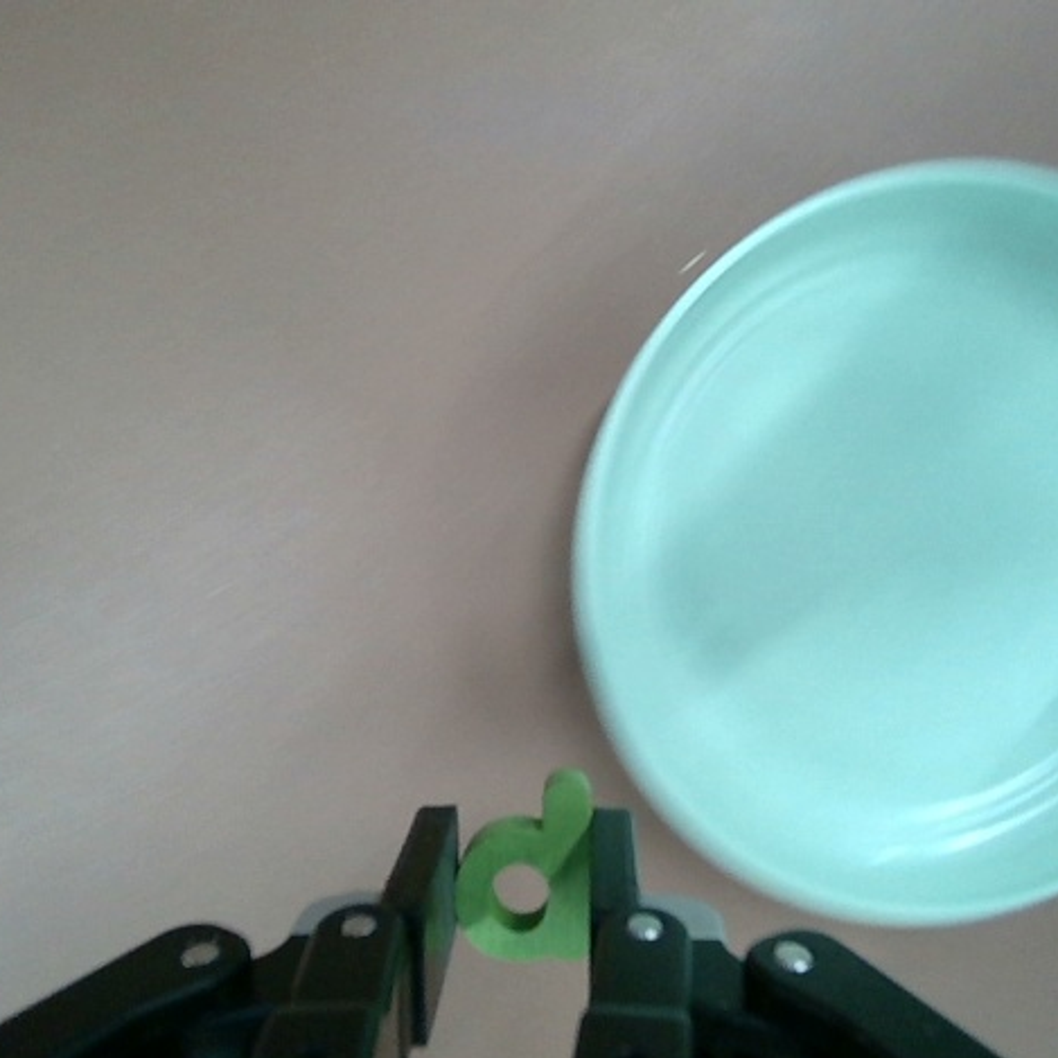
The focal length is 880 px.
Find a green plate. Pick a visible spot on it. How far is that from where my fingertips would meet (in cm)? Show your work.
Where the fingertips would meet: at (527, 862), depth ≈ 16.4 cm
Green plate: at (935, 533), depth ≈ 24.7 cm
Forward = object depth - fingertip depth = 24.7 - 16.4 = 8.3 cm
Right of the fingertips ≈ 11.0 cm
Down from the fingertips ≈ -6.3 cm
Total distance = sqrt(forward^2 + right^2 + down^2) = sqrt(8.3^2 + 11.0^2 + (-6.3)^2) = 15.2 cm
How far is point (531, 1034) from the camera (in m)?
0.26
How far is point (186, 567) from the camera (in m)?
0.23
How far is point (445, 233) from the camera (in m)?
0.23
